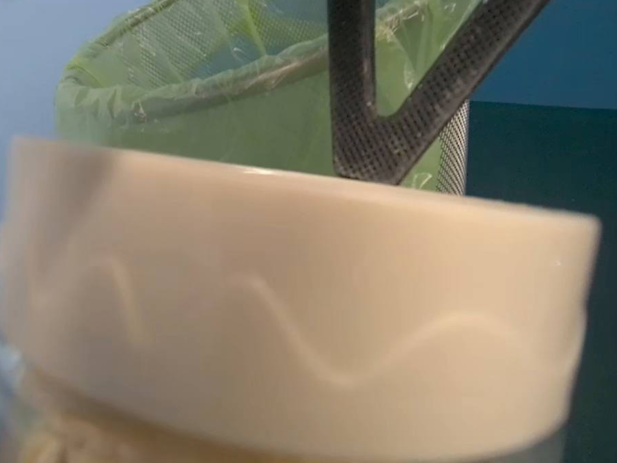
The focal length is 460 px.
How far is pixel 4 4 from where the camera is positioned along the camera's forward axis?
0.398 m

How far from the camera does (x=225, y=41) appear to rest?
37.8 cm

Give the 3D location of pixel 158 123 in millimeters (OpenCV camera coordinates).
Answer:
(-66, -44, 190)

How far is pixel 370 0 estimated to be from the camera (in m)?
0.108

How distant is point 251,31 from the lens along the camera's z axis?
0.382 m

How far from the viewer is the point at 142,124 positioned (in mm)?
191

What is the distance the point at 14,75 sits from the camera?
421 millimetres

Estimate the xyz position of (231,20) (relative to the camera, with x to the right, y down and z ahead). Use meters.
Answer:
(-0.066, -0.166, 0.374)

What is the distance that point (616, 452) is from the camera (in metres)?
0.331

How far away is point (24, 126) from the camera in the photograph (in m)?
0.441

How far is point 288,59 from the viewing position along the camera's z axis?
180mm

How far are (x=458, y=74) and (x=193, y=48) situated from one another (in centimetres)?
32.1

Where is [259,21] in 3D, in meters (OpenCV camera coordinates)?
(-0.044, -0.167, 0.382)
